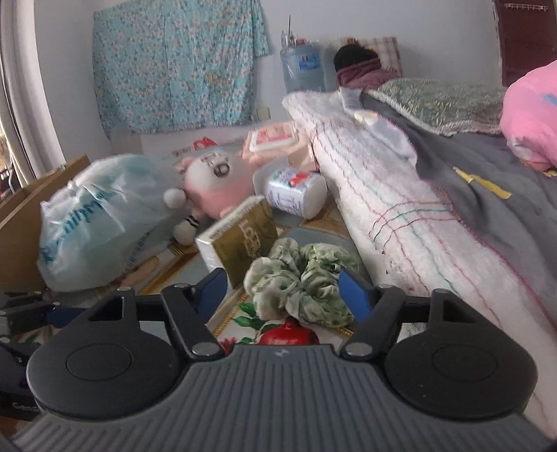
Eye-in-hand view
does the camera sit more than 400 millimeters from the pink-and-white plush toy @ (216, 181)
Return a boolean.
False
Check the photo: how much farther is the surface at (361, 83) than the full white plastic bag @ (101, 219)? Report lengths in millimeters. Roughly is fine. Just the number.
767
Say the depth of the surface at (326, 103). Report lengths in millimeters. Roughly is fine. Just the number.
489
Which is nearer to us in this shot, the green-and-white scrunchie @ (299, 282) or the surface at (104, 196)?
green-and-white scrunchie @ (299, 282)
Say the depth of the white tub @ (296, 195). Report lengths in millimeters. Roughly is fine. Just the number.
268
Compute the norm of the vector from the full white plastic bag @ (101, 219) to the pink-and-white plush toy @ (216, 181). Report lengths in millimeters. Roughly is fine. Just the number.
142
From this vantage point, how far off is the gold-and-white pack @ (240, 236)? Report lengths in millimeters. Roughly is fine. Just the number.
222
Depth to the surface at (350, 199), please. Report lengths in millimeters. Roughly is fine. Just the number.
243
